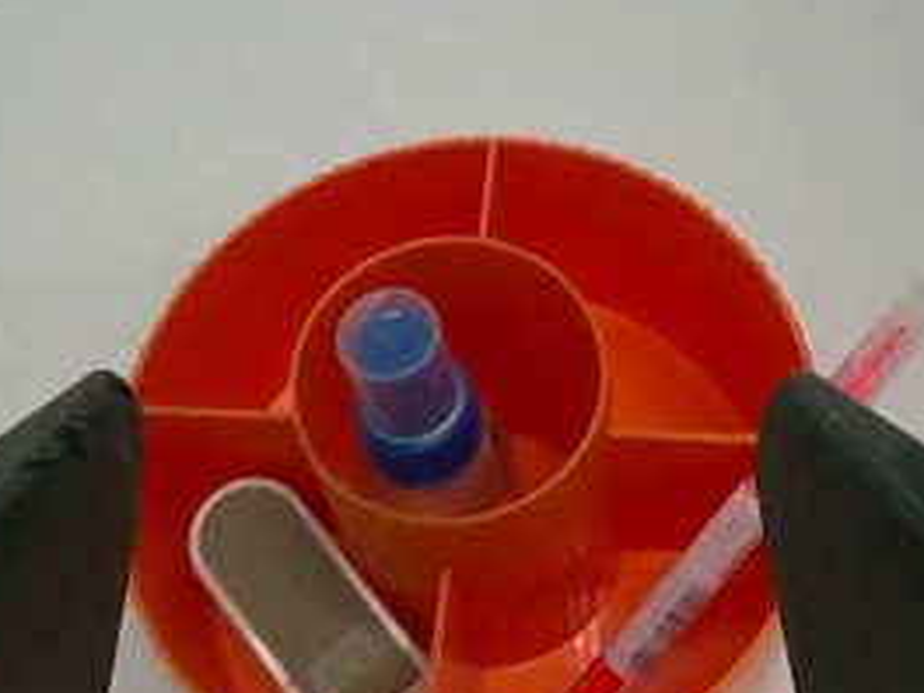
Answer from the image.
From where the camera stands, is the orange tub or the pink pen closer?

the pink pen

How wide is the blue-capped bottle from the gripper's point of view? No need to be exact.

2 centimetres

So how far away from us is the blue-capped bottle in this picture? No need to be exact.

24 centimetres

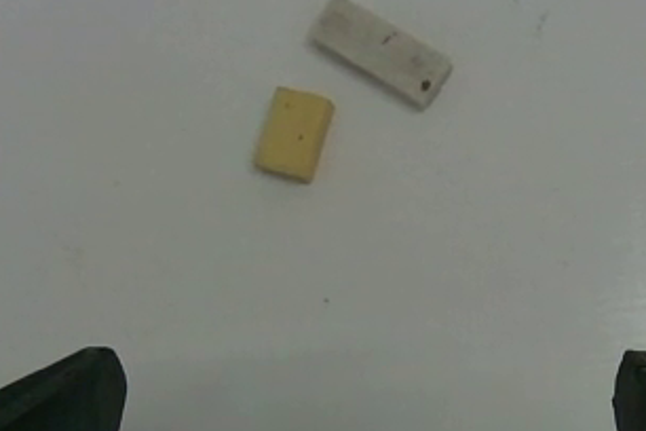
How wide is the small beige rectangular block seen at (290, 148) from the gripper's point of view? No need to be exact.

2 centimetres

So how far away from us is the small beige rectangular block seen at (290, 148) in this picture? No need to be exact.

31 centimetres

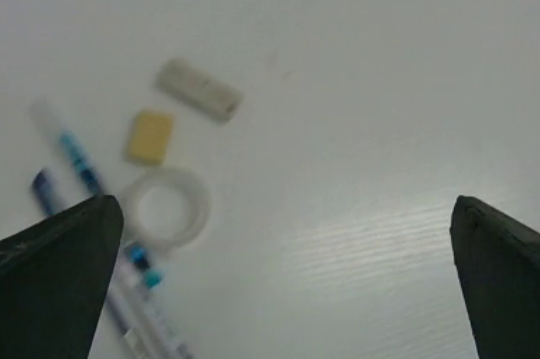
How wide is the beige eraser from the gripper's point of view? No need to be exact.

2 centimetres

So how far away from us is the blue pen seen at (48, 198) in this picture? No need to be exact.

34 centimetres

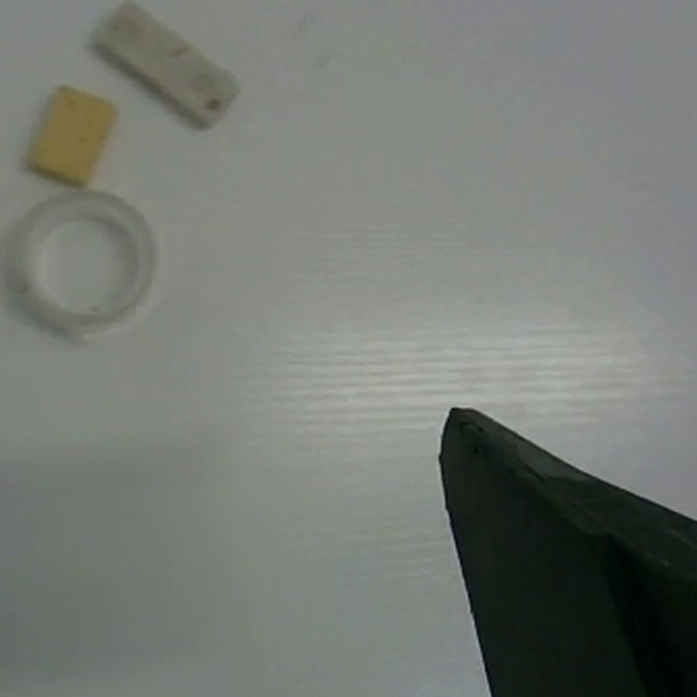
How wide is the beige block seen at (80, 119) from the gripper's point of view? No need to be exact.

2 centimetres

So how far away from us is the beige block seen at (80, 119) in this picture? No need to be exact.

30 centimetres

